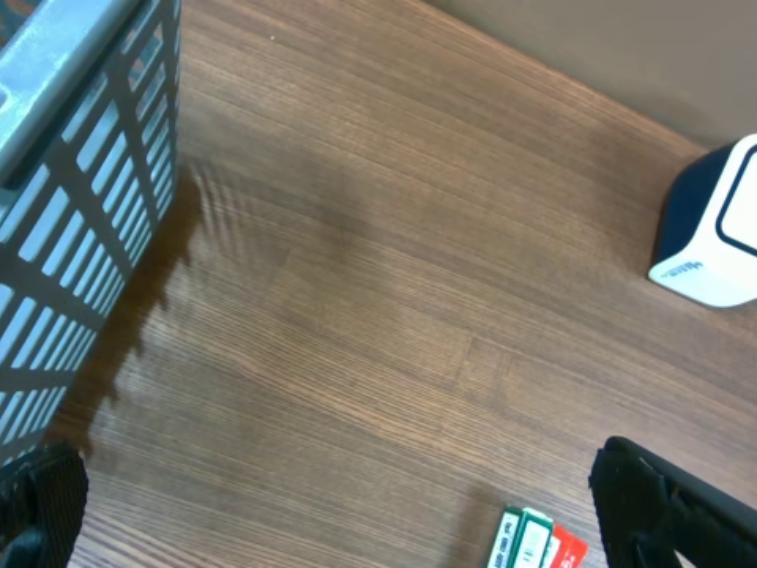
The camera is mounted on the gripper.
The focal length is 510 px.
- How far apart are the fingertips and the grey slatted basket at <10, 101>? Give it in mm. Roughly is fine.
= 101
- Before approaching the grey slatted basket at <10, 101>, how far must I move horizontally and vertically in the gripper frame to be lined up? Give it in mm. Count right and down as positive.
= (-70, -60)
